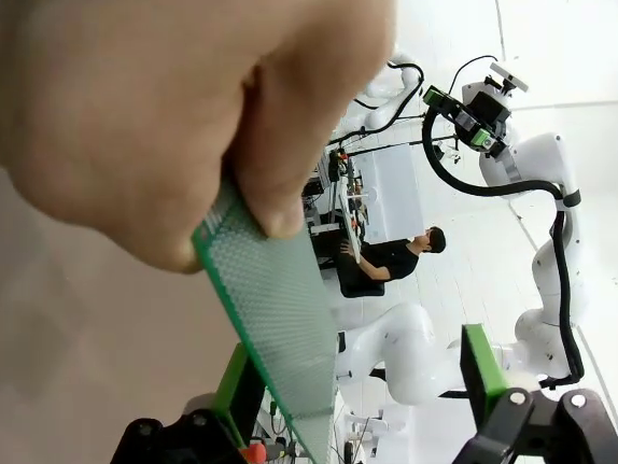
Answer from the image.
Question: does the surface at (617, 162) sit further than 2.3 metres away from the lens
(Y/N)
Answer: Y.

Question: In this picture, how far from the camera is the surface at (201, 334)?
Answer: 40.0 centimetres.

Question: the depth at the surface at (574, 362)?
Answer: 60.2 centimetres.

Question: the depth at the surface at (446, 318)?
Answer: 355.9 centimetres.

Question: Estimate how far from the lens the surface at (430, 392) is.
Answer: 68.8 centimetres.

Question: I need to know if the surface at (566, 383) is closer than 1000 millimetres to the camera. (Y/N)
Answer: Y.

